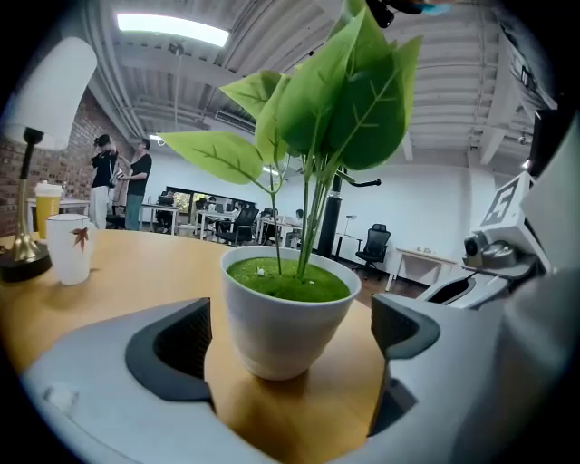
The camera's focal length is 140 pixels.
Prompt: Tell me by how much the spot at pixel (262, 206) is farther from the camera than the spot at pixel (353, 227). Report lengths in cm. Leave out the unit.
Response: 206

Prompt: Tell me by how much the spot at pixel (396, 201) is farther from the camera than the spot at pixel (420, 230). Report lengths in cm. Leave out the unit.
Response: 37

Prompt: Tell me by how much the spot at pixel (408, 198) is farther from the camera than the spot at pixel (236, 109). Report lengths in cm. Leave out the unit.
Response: 38

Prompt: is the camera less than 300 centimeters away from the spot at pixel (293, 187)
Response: no

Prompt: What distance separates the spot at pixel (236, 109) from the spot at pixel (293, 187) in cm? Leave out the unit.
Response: 316

